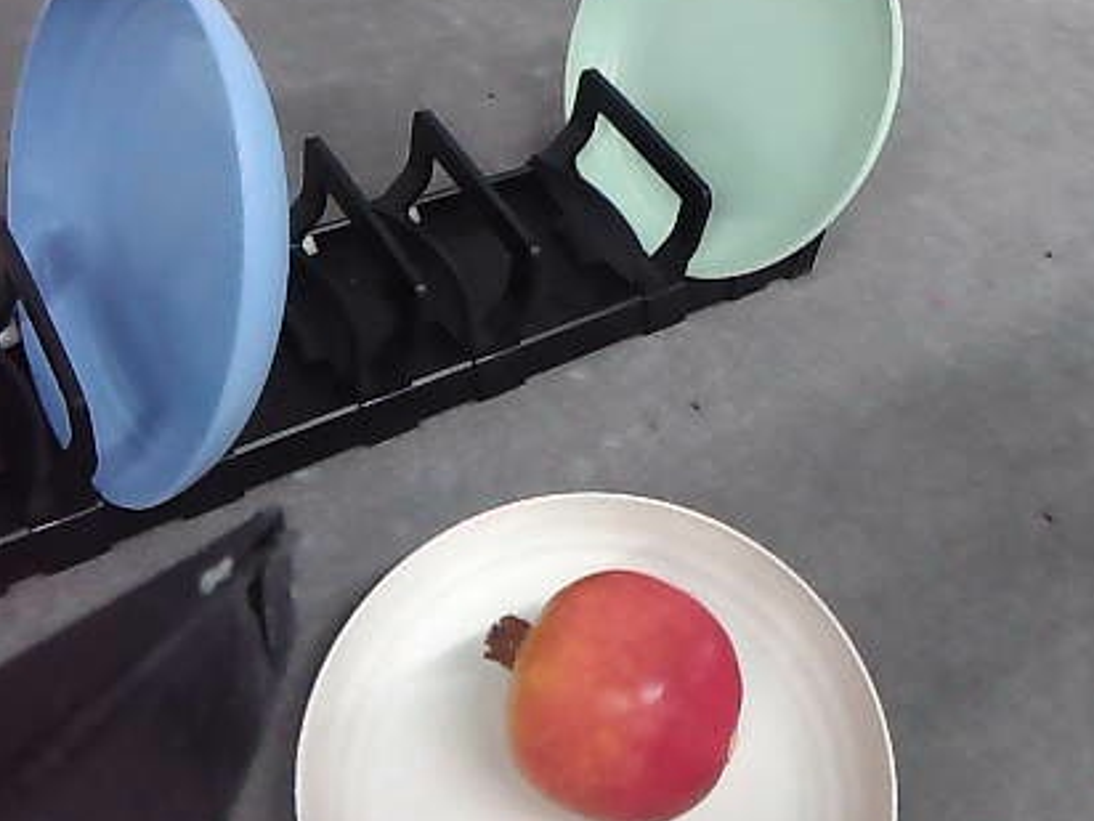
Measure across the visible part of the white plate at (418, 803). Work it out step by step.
True size ≈ 20.2 cm
Opposite edges: (312, 694), (874, 694)
Size in the image = 874 − 312 = 562 px
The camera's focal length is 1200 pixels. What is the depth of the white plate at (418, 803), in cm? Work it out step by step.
Depth = focal length × true size ÷ size in the image = 1200 × 20.2 ÷ 562 = 43.1 cm
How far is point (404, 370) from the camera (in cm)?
51.2
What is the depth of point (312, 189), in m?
0.536
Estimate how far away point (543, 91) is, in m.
0.711
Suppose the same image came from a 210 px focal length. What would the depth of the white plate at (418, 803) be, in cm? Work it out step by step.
Depth = focal length × true size ÷ size in the image = 210 × 20.2 ÷ 562 = 7.5 cm
